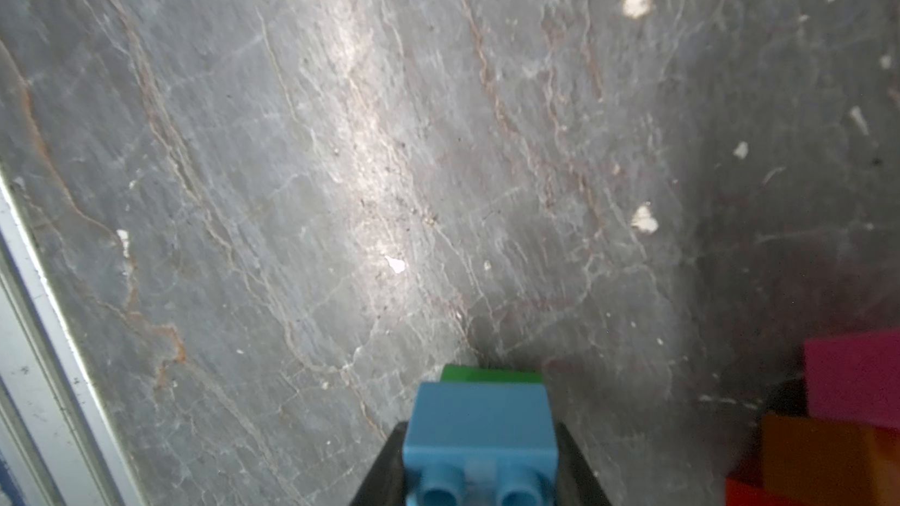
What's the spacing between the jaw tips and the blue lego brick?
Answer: 2.2 centimeters
